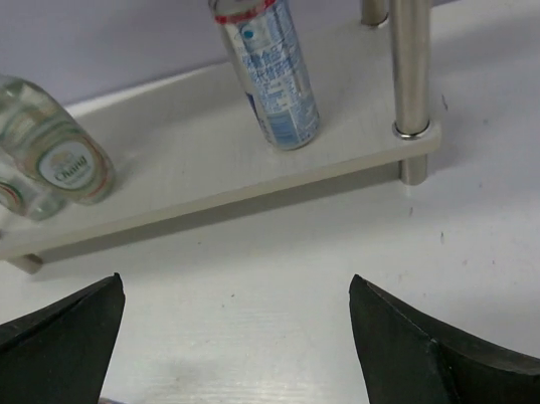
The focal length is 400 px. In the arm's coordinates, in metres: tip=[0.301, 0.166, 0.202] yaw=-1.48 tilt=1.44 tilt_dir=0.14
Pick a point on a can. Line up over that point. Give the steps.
Can: pixel (256, 27)
Going straight down, the gripper lands at: (336, 388)
Offset right in the picture ~ 0.006 m (measured in the arm's xy plane; from this camera angle, the point appears left of the landing spot)
Offset up in the picture ~ 0.194 m
Picture right, in the arm's axes = (cos(yaw), sin(yaw)) = (cos(-1.48), sin(-1.48)) = (0.091, -0.996)
Picture up, in the arm's axes = (-sin(yaw), cos(yaw)) = (0.996, 0.091)
Move = offset right * picture right + offset up * picture up = 0.006 * (0.091, -0.996) + 0.194 * (0.996, 0.091) = (0.194, 0.012) m
Target = tip + move = (0.301, 0.166) + (0.194, 0.012) = (0.495, 0.178) m
Distance to move = sqrt(0.194**2 + 0.012**2) = 0.194 m
Lined up already (within 0.02 m)? 0.194 >= 0.02, so no
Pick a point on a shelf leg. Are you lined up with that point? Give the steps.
Shelf leg: pixel (408, 14)
Going straight down, the gripper lands at: (336, 388)
Offset right in the picture ~ 0.097 m
Offset up in the picture ~ 0.179 m
Picture right, in the arm's axes = (cos(yaw), sin(yaw)) = (cos(-1.48), sin(-1.48)) = (0.091, -0.996)
Picture up, in the arm's axes = (-sin(yaw), cos(yaw)) = (0.996, 0.091)
Move = offset right * picture right + offset up * picture up = 0.097 * (0.091, -0.996) + 0.179 * (0.996, 0.091) = (0.187, -0.080) m
Target = tip + move = (0.301, 0.166) + (0.187, -0.080) = (0.488, 0.086) m
Distance to move = sqrt(0.187**2 + (-0.080)**2) = 0.203 m
Lined up (within 0.02 m)? 0.203 >= 0.02, so no
